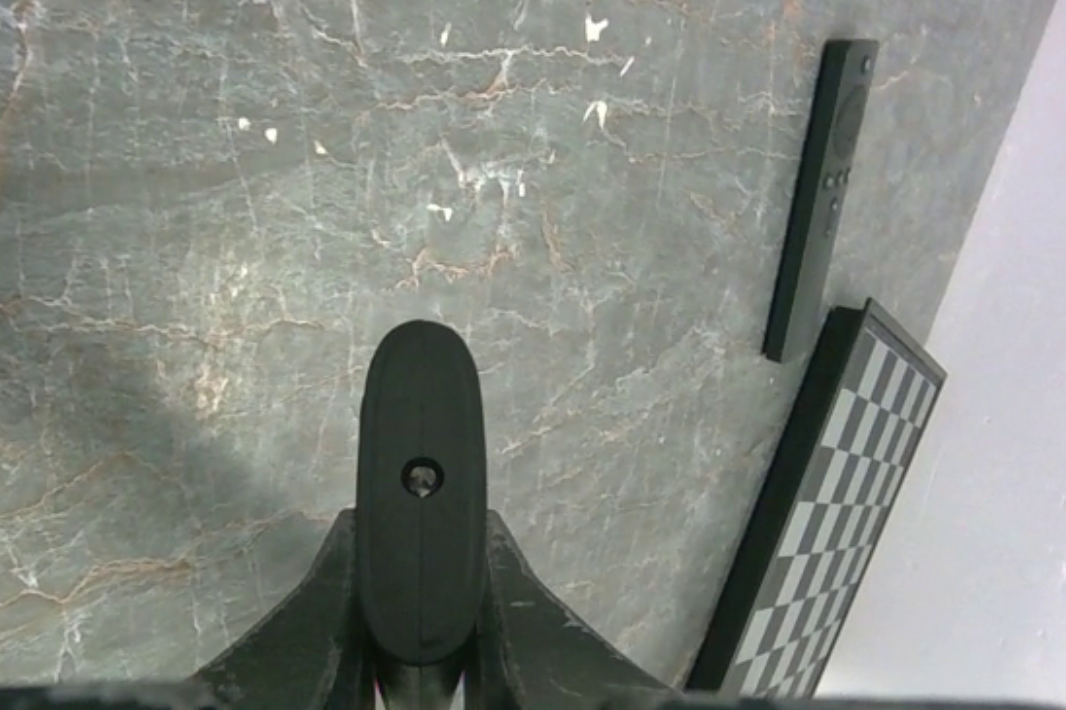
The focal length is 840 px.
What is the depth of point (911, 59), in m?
0.453
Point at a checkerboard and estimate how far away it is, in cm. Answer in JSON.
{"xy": [872, 386], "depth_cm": 53.3}
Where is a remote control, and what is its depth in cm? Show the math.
Position in the image: (849, 55)
Opposite edges: (785, 360), (852, 41)
Apparent size = √((852 - 785)² + (360 - 41)²) = 326 px
True size ≈ 14.7 cm
Distance = focal length · true size / apparent size = 840 · 14.7 / 326 = 37.9 cm
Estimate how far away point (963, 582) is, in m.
0.716
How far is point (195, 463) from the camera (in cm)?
19.0
